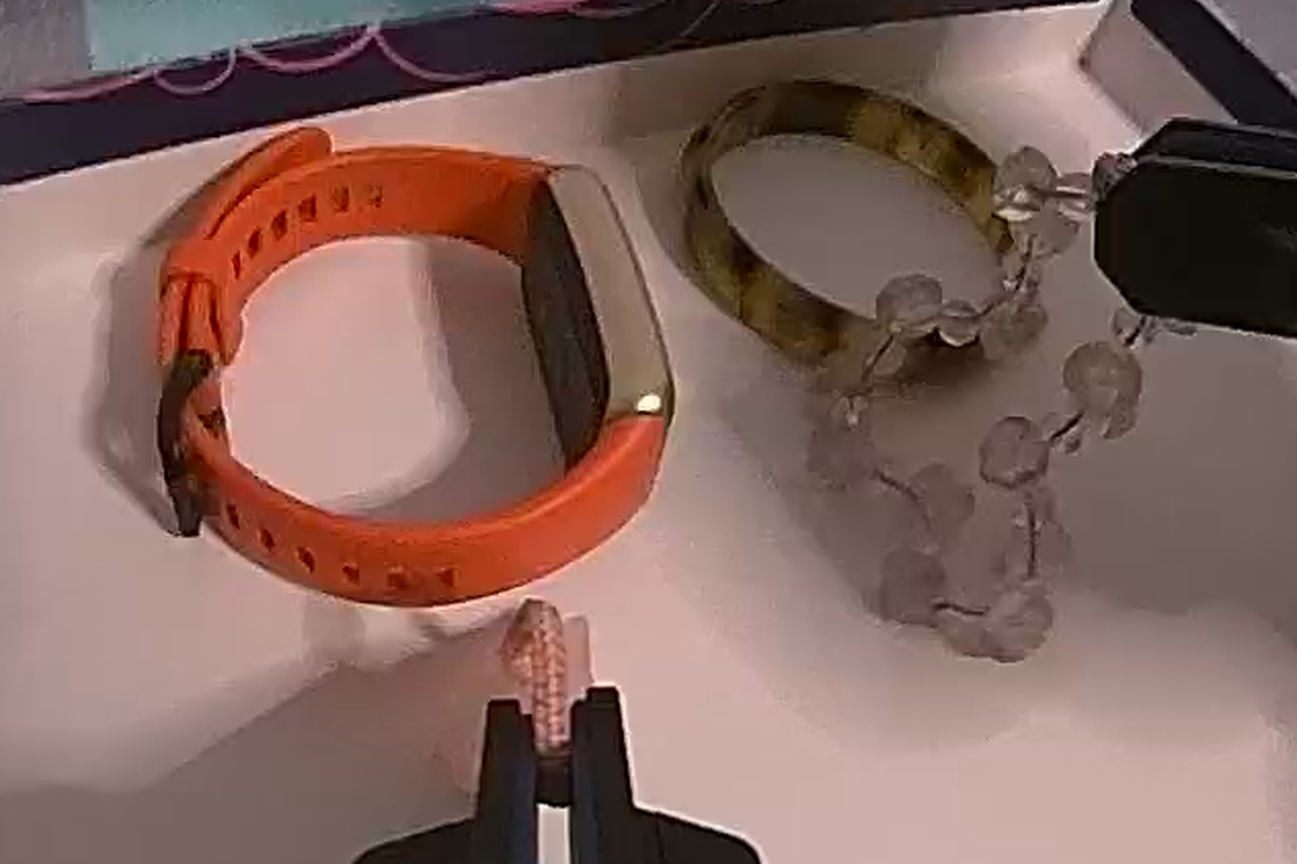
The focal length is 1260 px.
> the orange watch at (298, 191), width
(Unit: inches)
2.4 in.
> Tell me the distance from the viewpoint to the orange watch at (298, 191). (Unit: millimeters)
170 mm.
